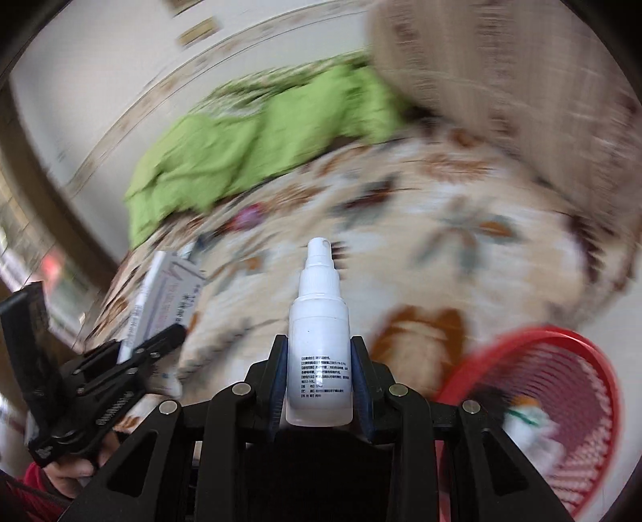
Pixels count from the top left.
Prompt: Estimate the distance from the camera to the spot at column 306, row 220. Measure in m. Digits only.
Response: 0.43

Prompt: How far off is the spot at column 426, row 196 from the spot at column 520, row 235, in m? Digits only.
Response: 0.16

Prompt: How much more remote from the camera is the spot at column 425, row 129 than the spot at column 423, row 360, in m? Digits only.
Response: 0.33

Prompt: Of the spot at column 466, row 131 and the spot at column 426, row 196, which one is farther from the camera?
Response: spot at column 466, row 131

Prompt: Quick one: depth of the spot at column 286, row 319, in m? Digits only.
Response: 0.29

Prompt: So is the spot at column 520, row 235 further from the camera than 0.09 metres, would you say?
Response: yes

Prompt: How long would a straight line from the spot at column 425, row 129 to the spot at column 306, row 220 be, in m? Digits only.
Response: 0.45

